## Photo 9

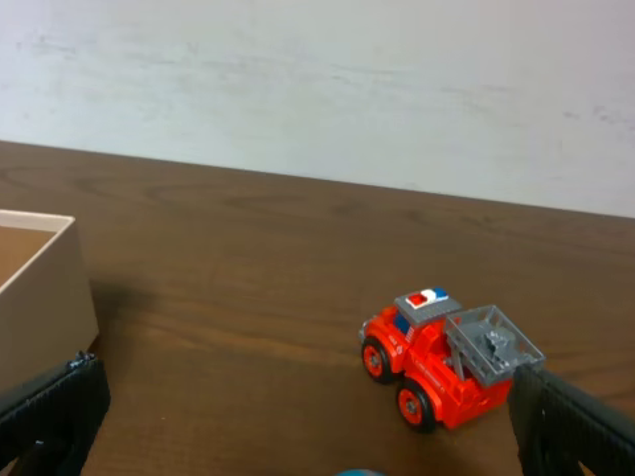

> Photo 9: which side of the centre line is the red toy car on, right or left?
right
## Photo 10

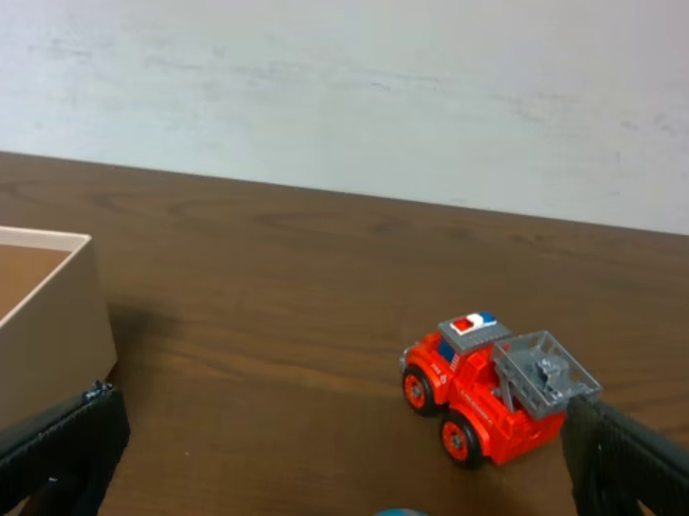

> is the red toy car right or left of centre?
right
